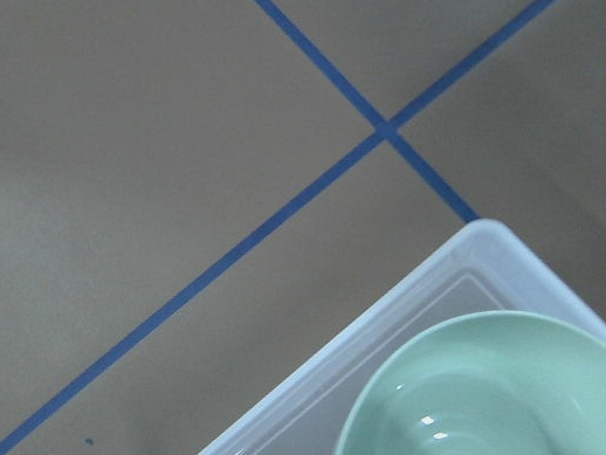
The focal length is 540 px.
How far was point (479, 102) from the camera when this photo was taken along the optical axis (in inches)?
15.18

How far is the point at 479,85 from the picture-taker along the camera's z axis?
388mm

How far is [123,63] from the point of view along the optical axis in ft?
1.480

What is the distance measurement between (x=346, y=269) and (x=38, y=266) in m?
0.249

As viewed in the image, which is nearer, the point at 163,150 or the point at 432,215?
the point at 432,215

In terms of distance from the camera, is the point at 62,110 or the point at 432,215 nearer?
the point at 432,215

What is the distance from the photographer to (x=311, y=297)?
385mm

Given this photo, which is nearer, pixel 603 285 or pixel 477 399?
pixel 477 399

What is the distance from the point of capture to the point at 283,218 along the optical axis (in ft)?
1.309

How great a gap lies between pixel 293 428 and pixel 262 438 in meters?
0.022

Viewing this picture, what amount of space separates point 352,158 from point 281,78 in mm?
87

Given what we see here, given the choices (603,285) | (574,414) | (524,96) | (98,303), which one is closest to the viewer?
(574,414)

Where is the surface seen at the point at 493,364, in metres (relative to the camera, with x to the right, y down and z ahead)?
(0.080, 0.057, 0.230)

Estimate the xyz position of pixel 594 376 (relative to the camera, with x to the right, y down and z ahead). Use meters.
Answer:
(0.113, 0.058, 0.213)

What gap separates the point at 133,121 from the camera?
43.9cm

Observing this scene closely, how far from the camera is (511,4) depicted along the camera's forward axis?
394mm

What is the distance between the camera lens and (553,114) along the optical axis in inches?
14.72

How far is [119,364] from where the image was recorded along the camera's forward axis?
0.404m

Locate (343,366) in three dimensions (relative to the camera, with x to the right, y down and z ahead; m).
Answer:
(0.027, 0.094, 0.368)

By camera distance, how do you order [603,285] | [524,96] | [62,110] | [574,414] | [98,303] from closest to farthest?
[574,414]
[603,285]
[524,96]
[98,303]
[62,110]

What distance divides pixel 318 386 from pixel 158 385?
11.9 cm

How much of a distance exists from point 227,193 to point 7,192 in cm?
19.5

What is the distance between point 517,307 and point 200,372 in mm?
221
